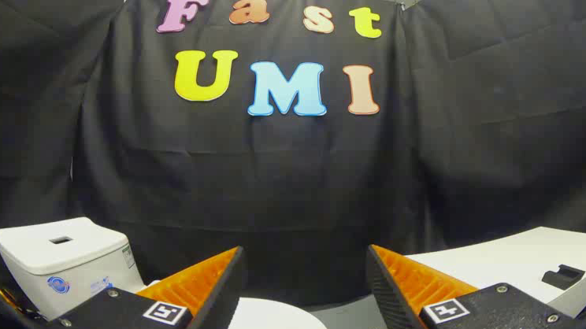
Tell me how far into the scene the spot at pixel (169,35) sits, measured from the camera. Answer in a sentence.
Answer: The range from the camera to the spot at pixel (169,35) is 1.22 m.
Tell me how far into the scene the spot at pixel (350,137) sits, measured from the camera. Answer in a sentence.
Answer: The range from the camera to the spot at pixel (350,137) is 1.24 m.
Tell me how far into the scene the spot at pixel (283,128) sits, measured from the camera. Answer in a sentence.
Answer: The range from the camera to the spot at pixel (283,128) is 1.20 m.
Tell me how far into the scene the spot at pixel (435,0) sits, measured from the camera. Answer in a sentence.
Answer: The range from the camera to the spot at pixel (435,0) is 1.05 m.
